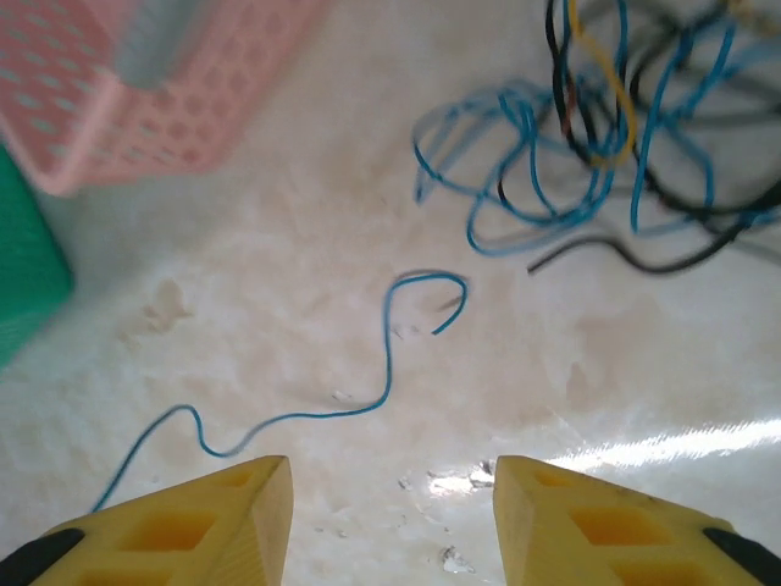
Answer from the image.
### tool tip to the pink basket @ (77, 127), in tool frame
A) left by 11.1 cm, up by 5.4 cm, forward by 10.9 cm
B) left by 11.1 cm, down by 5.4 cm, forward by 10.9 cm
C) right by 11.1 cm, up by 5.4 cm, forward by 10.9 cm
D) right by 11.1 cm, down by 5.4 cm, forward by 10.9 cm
A)

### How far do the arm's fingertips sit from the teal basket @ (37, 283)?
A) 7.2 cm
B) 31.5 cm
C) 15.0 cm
B)

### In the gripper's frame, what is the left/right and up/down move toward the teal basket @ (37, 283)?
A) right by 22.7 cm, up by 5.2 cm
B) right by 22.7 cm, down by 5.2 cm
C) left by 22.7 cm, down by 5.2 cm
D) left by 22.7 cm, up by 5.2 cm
C)

